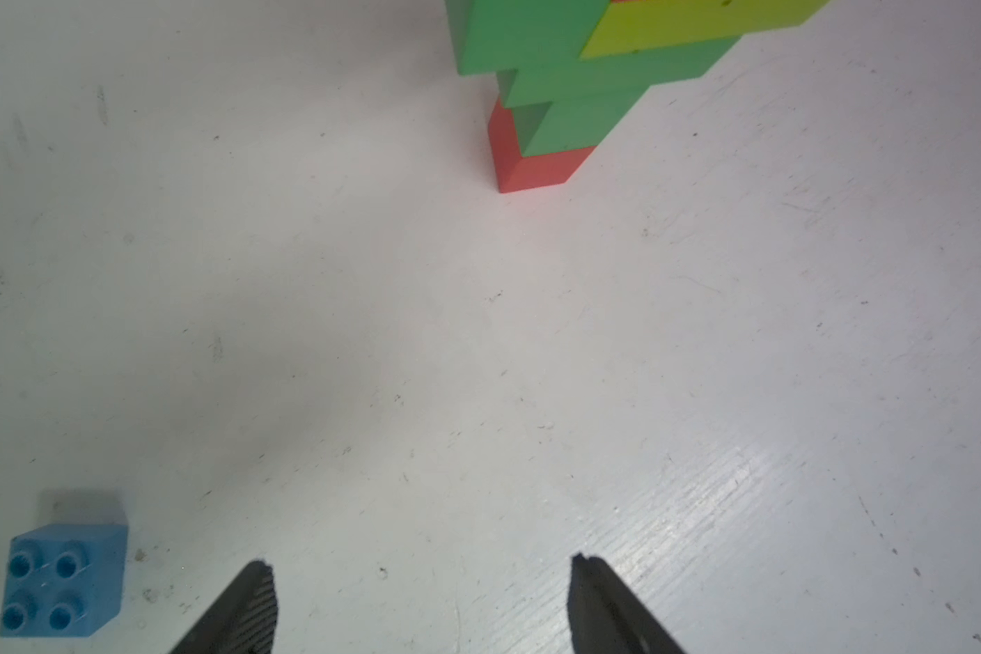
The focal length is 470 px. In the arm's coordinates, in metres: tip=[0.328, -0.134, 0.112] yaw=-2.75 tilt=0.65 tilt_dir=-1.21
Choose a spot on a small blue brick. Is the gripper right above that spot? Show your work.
Small blue brick: pixel (68, 561)
Spot straight below the gripper: (424, 493)
Gap right in the picture ≈ -0.128 m
Gap up in the picture ≈ -0.017 m
Picture right, in the arm's axes = (cos(yaw), sin(yaw)) = (cos(-2.75), sin(-2.75)) = (-0.924, -0.382)
Picture up, in the arm's axes = (-sin(yaw), cos(yaw)) = (0.382, -0.924)
Move = gap right × picture right + gap up × picture up = -0.128 × (-0.924, -0.382) + (-0.017) × (0.382, -0.924) = (0.112, 0.065) m
New position = tip + move = (0.328, -0.134) + (0.112, 0.065) = (0.440, -0.069) m
Length of the move = √(0.112² + 0.065²) = 0.129 m
Lined up (within 0.02 m)? 0.129 ≥ 0.02, so no
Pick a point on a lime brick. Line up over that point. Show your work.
Lime brick: pixel (643, 24)
Spot straight below the gripper: (424, 493)
Gap right in the picture ≈ 0.050 m
Gap up in the picture ≈ 0.115 m
Picture right, in the arm's axes = (cos(yaw), sin(yaw)) = (cos(-2.75), sin(-2.75)) = (-0.924, -0.382)
Picture up, in the arm's axes = (-sin(yaw), cos(yaw)) = (0.382, -0.924)
Move = gap right × picture right + gap up × picture up = 0.050 × (-0.924, -0.382) + 0.115 × (0.382, -0.924) = (-0.002, -0.125) m
New position = tip + move = (0.328, -0.134) + (-0.002, -0.125) = (0.326, -0.259) m
Length of the move = √((-0.002)² + (-0.125)²) = 0.125 m
Lined up to begin with (within 0.02 m)? 0.125 ≥ 0.02, so no
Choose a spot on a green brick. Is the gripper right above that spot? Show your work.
Green brick: pixel (555, 82)
Spot straight below the gripper: (424, 493)
Gap right in the picture ≈ 0.035 m
Gap up in the picture ≈ 0.116 m
Picture right, in the arm's axes = (cos(yaw), sin(yaw)) = (cos(-2.75), sin(-2.75)) = (-0.924, -0.382)
Picture up, in the arm's axes = (-sin(yaw), cos(yaw)) = (0.382, -0.924)
Move = gap right × picture right + gap up × picture up = 0.035 × (-0.924, -0.382) + 0.116 × (0.382, -0.924) = (0.012, -0.121) m
New position = tip + move = (0.328, -0.134) + (0.012, -0.121) = (0.340, -0.255) m
Length of the move = √(0.012² + (-0.121)²) = 0.122 m
Lined up (within 0.02 m)? 0.122 ≥ 0.02, so no
